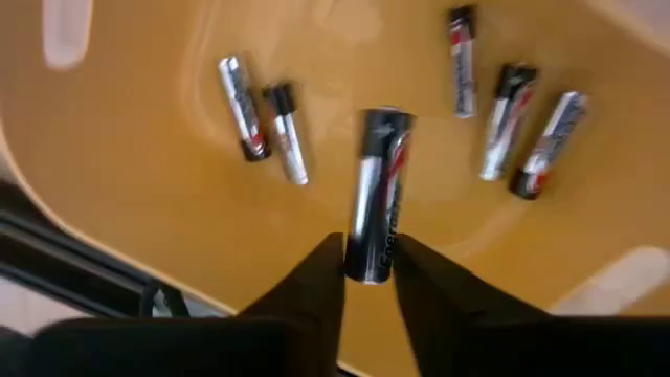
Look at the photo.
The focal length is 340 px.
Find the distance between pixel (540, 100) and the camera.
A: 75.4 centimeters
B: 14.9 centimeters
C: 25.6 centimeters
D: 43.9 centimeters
B
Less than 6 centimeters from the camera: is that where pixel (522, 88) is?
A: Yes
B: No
B
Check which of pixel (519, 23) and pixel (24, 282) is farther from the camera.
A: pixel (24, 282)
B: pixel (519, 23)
A
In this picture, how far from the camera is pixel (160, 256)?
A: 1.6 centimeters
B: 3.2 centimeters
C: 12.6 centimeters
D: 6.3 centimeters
C
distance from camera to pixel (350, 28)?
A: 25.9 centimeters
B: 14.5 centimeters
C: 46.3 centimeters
B
